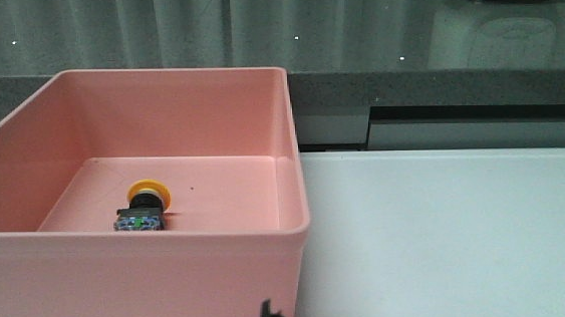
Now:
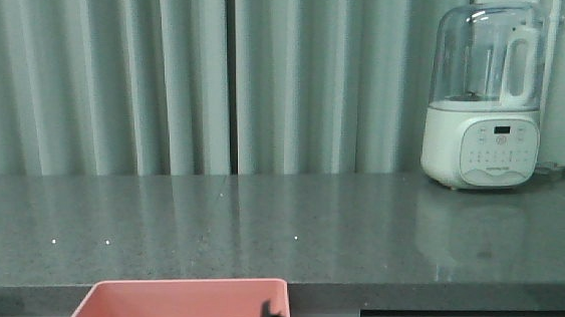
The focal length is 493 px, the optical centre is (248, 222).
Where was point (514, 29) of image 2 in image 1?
out of view
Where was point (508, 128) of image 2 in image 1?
out of view
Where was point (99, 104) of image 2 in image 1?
out of view
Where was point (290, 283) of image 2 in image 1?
[290, 73]
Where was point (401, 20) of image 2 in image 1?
out of view
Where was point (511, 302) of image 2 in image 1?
[544, 94]
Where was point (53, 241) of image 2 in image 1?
[13, 41]
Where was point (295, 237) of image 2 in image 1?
[296, 37]
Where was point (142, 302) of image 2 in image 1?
[117, 95]
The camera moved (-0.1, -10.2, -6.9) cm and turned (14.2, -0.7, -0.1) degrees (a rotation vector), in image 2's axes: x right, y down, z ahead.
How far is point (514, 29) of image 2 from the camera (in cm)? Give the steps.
Match in image 1: out of view, so can't triangulate
Depth ~ 95.2 cm
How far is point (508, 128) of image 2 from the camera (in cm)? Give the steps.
Match in image 1: out of view, so can't triangulate
Depth ~ 96.4 cm
